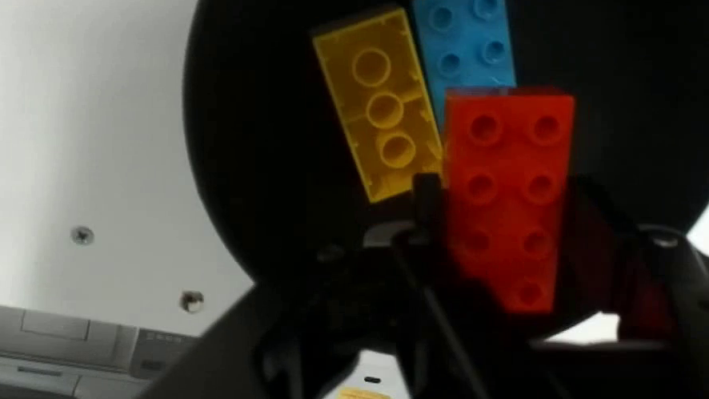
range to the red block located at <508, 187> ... 15.3 centimetres
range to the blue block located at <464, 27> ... 18.9 centimetres
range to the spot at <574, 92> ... 22.2 centimetres
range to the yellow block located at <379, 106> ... 20.3 centimetres
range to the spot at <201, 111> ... 16.9 centimetres
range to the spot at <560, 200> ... 15.4 centimetres
